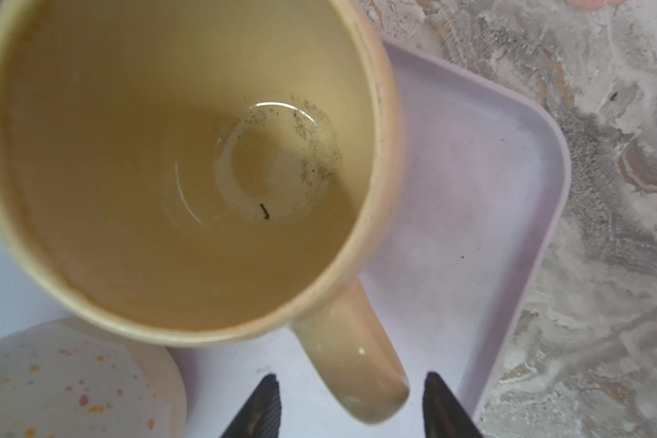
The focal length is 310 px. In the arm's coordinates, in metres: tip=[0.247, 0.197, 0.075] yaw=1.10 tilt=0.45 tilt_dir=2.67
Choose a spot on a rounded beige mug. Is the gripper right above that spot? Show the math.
Rounded beige mug: at (252, 128)
Spot straight below the gripper: (345, 392)
Gap right in the image: about -0.042 m
Gap up in the image: about 0.085 m
Image right, in the arm's axes = (cos(yaw), sin(yaw)) = (cos(1.10), sin(1.10)) = (0.454, 0.891)
Image up, in the arm's axes = (-sin(yaw), cos(yaw)) = (-0.891, 0.454)
Move = gap right * image right + gap up * image up = -0.042 * (0.454, 0.891) + 0.085 * (-0.891, 0.454) = (-0.095, 0.001) m
Target = tip + move = (0.247, 0.197) + (-0.095, 0.001) = (0.152, 0.198) m
Length of the move = sqrt((-0.095)^2 + 0.001^2) = 0.095 m
Lined up (within 0.02 m)? 0.095 >= 0.02, so no
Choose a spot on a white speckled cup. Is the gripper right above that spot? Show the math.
White speckled cup: at (51, 412)
Spot straight below the gripper: (345, 392)
Gap right in the image: about -0.083 m
Gap up in the image: about -0.002 m
Image right, in the arm's axes = (cos(yaw), sin(yaw)) = (cos(1.10), sin(1.10)) = (0.454, 0.891)
Image up, in the arm's axes = (-sin(yaw), cos(yaw)) = (-0.891, 0.454)
Move = gap right * image right + gap up * image up = -0.083 * (0.454, 0.891) + (-0.002) * (-0.891, 0.454) = (-0.036, -0.075) m
Target = tip + move = (0.247, 0.197) + (-0.036, -0.075) = (0.211, 0.122) m
Length of the move = sqrt((-0.036)^2 + (-0.075)^2) = 0.083 m
Lined up (within 0.02 m)? 0.083 >= 0.02, so no
